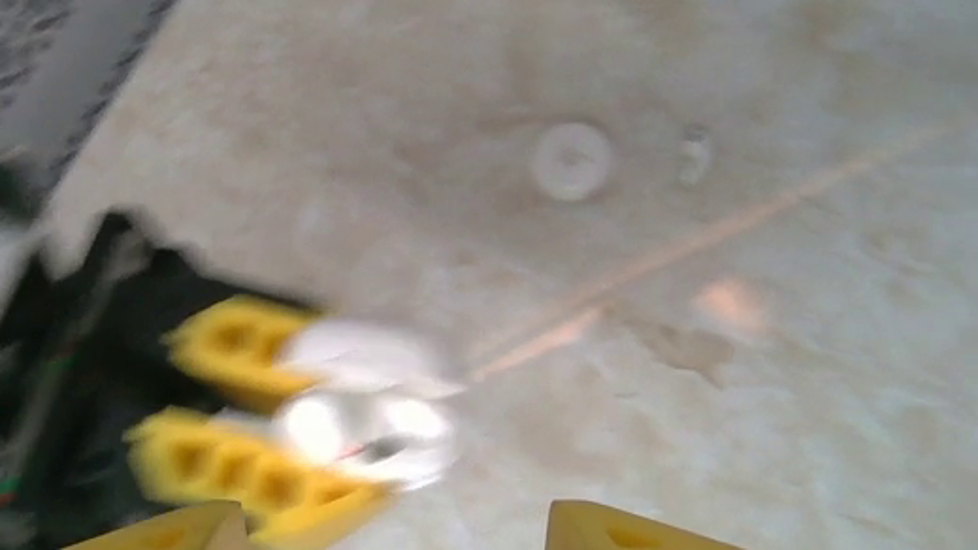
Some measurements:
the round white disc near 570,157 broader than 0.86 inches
Yes
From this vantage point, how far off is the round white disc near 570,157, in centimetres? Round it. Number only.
45
